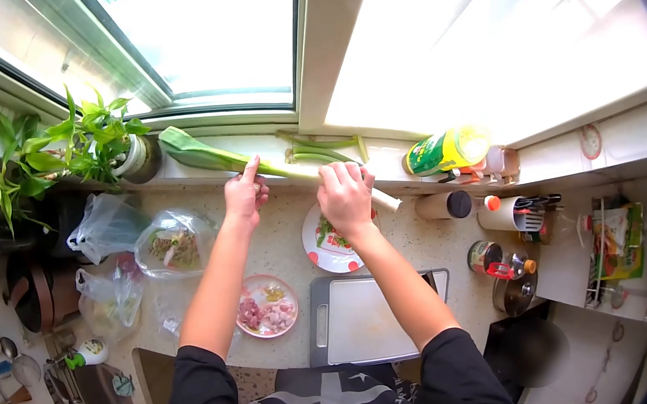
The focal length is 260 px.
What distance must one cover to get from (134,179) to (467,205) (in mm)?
756

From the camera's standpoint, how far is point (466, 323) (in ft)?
2.381

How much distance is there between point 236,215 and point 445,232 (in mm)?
618

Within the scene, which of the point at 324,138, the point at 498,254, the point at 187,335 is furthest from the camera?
the point at 498,254

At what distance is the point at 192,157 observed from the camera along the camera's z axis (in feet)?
1.508

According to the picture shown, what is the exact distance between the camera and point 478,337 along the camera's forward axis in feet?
2.329

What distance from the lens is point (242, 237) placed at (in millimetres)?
427

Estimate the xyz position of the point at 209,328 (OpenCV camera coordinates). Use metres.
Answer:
(-0.179, 0.206, 0.349)

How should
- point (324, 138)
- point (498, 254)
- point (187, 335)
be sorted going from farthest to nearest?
point (498, 254) → point (324, 138) → point (187, 335)

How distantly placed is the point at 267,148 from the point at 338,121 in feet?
0.531

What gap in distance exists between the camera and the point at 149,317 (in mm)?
591

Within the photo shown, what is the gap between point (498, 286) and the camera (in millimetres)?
709

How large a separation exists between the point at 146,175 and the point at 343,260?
1.710 feet

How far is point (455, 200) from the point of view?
0.536 meters

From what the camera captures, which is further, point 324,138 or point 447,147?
point 324,138

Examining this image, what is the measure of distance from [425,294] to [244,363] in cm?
55.8

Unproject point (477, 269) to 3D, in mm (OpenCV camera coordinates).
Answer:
(487, 211, 683)

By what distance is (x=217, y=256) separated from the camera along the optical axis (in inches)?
15.55

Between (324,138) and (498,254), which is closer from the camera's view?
(324,138)

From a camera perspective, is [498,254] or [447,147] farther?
[498,254]

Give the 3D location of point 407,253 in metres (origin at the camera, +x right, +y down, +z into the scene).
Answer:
(0.247, 0.149, 0.717)

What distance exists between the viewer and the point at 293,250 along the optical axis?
2.236ft

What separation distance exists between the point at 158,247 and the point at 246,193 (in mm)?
285
